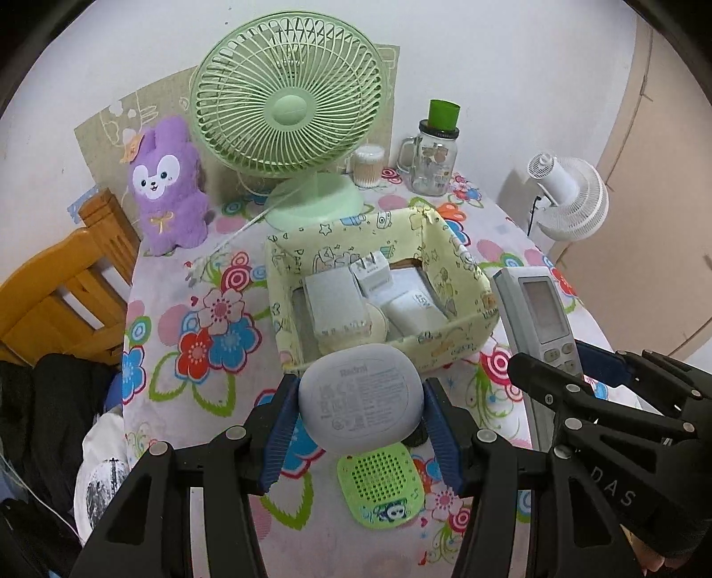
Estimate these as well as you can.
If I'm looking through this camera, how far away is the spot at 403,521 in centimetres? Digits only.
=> 19.7
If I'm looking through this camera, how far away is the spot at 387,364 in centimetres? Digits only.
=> 10.9
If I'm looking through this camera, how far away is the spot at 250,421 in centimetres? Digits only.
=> 8.3
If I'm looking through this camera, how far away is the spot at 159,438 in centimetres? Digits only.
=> 22.9
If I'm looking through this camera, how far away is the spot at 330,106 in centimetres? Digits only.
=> 22.0
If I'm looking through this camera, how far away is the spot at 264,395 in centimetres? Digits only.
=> 27.1
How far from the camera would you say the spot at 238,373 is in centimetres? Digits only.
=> 28.3
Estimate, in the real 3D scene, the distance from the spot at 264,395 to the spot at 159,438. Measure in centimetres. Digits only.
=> 14.9
